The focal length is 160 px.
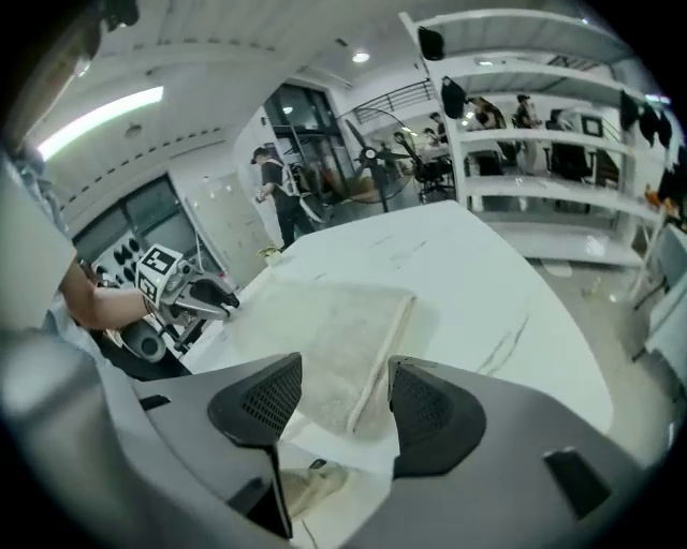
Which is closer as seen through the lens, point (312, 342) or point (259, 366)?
point (259, 366)

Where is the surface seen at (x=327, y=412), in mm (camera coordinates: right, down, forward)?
(-16, 128, 129)

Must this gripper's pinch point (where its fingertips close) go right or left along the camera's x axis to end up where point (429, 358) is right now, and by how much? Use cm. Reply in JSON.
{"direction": "right", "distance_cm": 9.0}

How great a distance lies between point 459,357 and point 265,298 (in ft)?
1.273

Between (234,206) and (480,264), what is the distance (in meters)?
2.999

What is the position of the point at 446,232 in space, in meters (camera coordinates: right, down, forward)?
(0.235, -0.108, 0.336)

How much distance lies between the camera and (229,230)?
2.153 metres

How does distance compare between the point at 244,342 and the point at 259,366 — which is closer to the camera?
the point at 259,366

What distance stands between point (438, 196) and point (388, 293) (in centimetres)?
264.2

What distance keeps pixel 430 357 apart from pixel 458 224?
0.355 m

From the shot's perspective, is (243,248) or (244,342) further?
(243,248)

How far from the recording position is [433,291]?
213mm

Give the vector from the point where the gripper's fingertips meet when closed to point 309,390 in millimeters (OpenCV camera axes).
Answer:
(-31, 69, 47)

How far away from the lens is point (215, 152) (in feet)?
6.611

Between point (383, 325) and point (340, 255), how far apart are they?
0.874ft

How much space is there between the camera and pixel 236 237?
226.5cm

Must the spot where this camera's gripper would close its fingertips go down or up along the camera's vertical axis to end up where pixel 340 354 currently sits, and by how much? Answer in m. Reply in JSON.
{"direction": "down", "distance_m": 0.037}

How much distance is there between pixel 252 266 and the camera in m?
2.508

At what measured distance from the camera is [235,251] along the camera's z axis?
2.270m

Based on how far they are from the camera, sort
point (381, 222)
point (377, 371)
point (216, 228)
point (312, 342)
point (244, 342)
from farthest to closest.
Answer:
point (216, 228), point (381, 222), point (244, 342), point (312, 342), point (377, 371)

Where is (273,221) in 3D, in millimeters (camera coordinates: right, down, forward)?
(-1298, -1031, 2703)

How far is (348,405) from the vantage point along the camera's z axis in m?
0.129

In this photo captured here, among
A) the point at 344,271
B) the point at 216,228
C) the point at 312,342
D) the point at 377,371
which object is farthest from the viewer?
the point at 216,228

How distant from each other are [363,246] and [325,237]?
23.8 centimetres

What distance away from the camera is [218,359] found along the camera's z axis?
0.241 m

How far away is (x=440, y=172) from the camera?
6.216 ft

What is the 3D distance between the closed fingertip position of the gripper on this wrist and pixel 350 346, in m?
0.087
